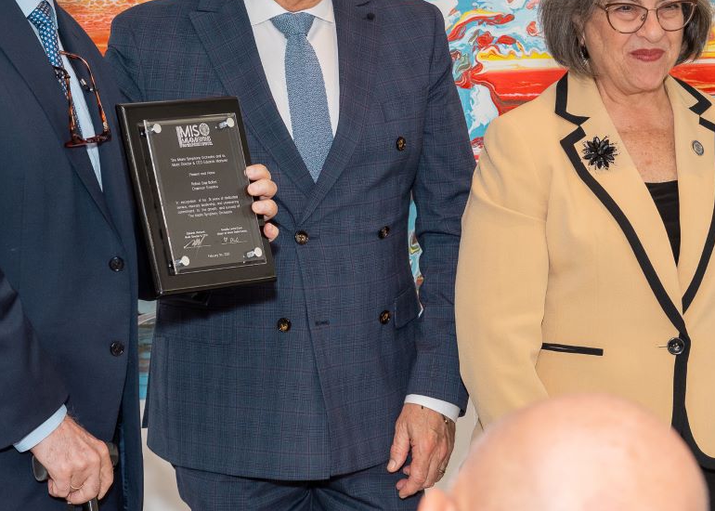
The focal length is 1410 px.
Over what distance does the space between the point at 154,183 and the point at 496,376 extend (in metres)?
0.70

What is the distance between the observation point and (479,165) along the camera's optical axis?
2.68 metres

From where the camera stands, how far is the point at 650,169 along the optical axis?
2661mm

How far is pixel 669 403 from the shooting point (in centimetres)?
258

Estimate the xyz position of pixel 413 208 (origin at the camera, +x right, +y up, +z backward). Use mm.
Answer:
(167, 139, -4182)

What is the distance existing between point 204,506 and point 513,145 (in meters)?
0.92

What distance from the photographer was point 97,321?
8.07 feet

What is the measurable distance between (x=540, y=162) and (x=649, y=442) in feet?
4.84

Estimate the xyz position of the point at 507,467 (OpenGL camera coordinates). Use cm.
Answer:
(12, -18, -117)

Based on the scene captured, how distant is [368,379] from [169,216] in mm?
549

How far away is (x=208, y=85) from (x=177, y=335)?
500 millimetres

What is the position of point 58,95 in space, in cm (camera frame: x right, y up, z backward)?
(-50, 27, -241)

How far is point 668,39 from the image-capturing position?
265cm

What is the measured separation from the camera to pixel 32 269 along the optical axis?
2.39 meters

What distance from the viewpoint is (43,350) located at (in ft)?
7.71

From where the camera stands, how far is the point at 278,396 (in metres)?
2.73

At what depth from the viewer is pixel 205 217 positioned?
2531 mm

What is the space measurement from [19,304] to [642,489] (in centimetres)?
141
